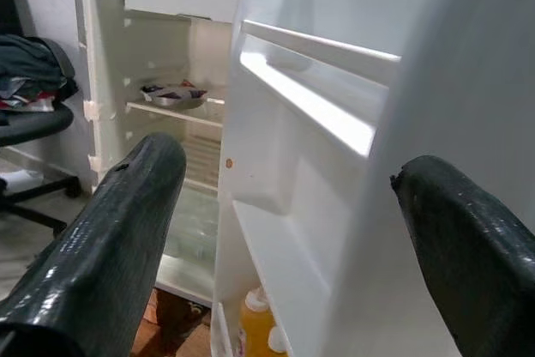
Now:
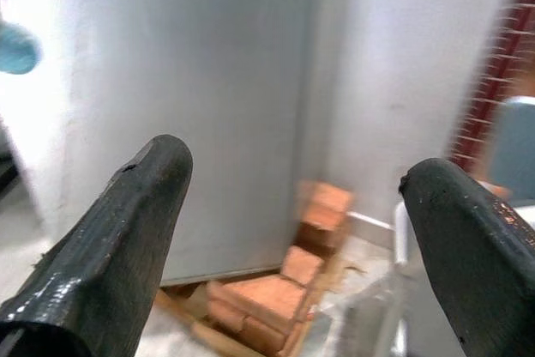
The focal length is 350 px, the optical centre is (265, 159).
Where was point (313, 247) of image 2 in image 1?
hidden
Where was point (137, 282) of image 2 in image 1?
on the gripper
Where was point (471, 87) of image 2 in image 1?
hidden
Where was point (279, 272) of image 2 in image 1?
hidden
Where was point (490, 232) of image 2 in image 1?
on the gripper
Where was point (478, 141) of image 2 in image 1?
hidden
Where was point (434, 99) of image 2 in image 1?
hidden
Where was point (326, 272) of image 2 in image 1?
hidden
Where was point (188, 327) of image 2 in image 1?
out of view
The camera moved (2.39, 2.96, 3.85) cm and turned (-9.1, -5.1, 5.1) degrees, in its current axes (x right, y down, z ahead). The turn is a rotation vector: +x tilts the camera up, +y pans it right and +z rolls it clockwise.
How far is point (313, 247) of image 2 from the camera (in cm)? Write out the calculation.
Match in image 1: hidden, so can't triangulate
Depth ≈ 93.1 cm
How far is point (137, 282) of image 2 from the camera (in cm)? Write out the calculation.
Match in image 1: it moves with the camera, so can't triangulate
Depth ≈ 6.9 cm
